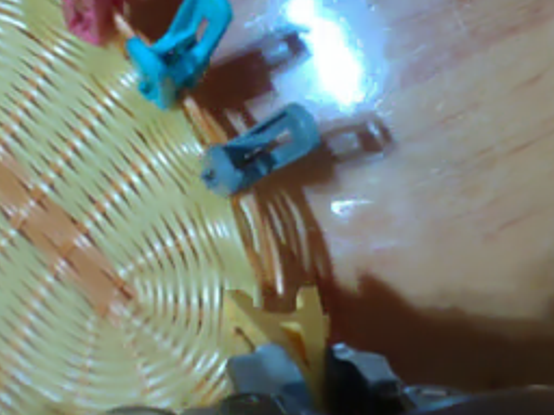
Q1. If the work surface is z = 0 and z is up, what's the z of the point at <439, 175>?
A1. 0.0 inches

